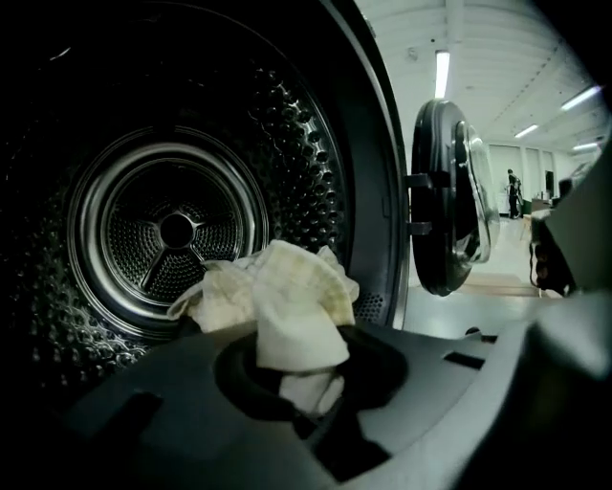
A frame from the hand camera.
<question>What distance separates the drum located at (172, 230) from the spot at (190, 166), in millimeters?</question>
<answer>192 millimeters</answer>
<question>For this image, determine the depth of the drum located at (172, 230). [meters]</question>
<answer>0.310 meters</answer>
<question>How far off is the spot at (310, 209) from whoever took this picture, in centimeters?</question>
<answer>38.6 centimeters</answer>
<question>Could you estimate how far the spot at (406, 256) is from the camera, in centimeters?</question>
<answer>19.5 centimeters</answer>
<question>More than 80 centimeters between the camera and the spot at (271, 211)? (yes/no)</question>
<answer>no</answer>
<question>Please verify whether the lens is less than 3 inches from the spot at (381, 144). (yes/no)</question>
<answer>no</answer>
